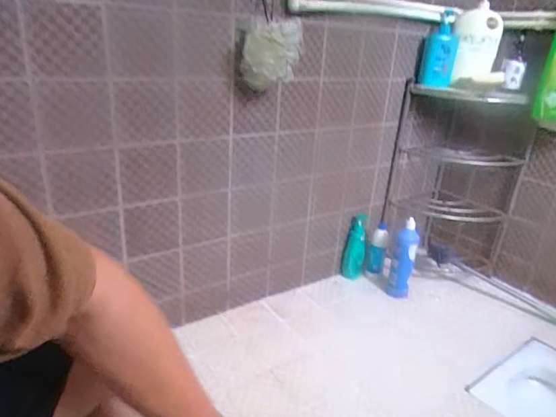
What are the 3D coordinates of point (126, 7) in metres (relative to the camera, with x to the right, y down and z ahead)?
(-0.326, -0.433, 0.904)

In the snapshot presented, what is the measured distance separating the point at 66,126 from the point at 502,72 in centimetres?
117.2

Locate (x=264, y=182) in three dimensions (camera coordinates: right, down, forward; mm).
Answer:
(-41, -76, 1229)

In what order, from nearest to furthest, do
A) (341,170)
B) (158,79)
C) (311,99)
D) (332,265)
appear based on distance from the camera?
1. (158,79)
2. (311,99)
3. (341,170)
4. (332,265)

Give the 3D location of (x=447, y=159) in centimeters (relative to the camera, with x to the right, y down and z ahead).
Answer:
(58.4, -17.1, 144.4)

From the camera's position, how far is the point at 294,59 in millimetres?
1050

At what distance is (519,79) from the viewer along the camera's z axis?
124.5 cm

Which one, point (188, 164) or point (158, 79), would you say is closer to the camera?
point (158, 79)

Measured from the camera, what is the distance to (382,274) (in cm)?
152.2

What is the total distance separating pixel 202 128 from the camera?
1.092 metres

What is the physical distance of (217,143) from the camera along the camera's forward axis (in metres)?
1.117

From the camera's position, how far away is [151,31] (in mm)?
938

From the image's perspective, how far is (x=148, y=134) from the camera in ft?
3.339

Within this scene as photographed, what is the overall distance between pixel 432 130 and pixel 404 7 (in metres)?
0.421

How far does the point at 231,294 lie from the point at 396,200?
2.381 ft

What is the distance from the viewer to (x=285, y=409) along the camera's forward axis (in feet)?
3.249

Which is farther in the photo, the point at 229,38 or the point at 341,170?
the point at 341,170

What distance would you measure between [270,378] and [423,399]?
389 millimetres

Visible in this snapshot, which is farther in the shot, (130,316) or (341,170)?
(341,170)

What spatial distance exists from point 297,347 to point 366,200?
57.7cm

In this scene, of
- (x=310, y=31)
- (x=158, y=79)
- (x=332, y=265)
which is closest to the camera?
(x=158, y=79)

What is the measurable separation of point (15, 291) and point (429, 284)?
4.763ft

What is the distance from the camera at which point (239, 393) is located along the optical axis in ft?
3.321
